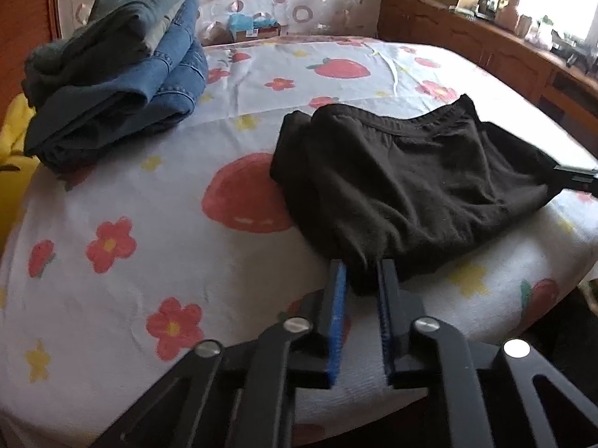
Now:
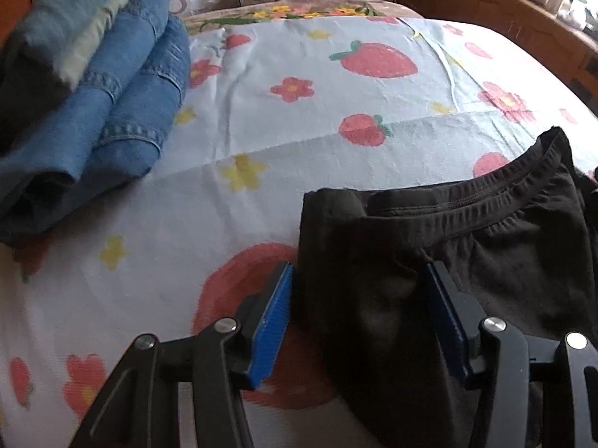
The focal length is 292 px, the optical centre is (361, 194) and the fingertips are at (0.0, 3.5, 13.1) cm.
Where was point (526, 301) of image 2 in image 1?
[432, 180]
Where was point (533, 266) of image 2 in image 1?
[437, 166]
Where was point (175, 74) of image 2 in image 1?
[200, 70]
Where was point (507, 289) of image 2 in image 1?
[417, 172]
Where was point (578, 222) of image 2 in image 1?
[472, 139]
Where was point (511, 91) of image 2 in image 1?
[446, 86]
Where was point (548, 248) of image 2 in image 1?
[449, 156]
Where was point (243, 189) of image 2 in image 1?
[246, 129]
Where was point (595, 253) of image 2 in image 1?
[491, 158]
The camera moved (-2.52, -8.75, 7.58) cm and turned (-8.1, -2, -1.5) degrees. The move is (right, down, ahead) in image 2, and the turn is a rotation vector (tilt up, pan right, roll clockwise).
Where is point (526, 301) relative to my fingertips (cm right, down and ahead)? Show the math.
In image 1: (432, 180)
Lens distortion: too large to triangulate
Estimated depth ≈ 11.7 cm
Right of the camera ≈ 7.9 cm
Down from the camera ≈ 5.1 cm
Offset = (right, down, depth) - fingertips = (7.9, 5.1, 11.7) - (0.0, 3.5, 13.1) = (7.9, 1.6, -1.4) cm
If I closed now, would that point be between the fingertips? no
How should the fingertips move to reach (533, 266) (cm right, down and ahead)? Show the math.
In image 1: (437, 166)
Lens distortion: too large to triangulate
Estimated depth ≈ 12.7 cm
Right of the camera ≈ 8.8 cm
Down from the camera ≈ 3.7 cm
Offset = (right, down, depth) - fingertips = (8.8, 3.7, 12.7) - (0.0, 3.5, 13.1) = (8.8, 0.2, -0.4) cm
If I closed now, would that point be between the fingertips? no
